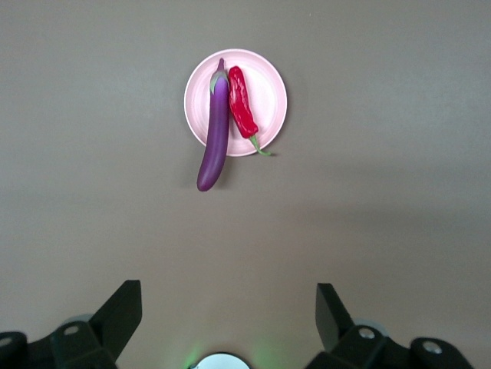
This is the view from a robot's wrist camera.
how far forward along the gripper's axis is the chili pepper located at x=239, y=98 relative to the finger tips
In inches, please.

16.0 in

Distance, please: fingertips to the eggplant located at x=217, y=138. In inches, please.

16.3 in

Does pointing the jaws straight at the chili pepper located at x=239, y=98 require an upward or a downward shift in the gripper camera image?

up

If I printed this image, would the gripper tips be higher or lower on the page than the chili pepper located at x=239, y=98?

lower

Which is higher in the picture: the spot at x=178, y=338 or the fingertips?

the fingertips

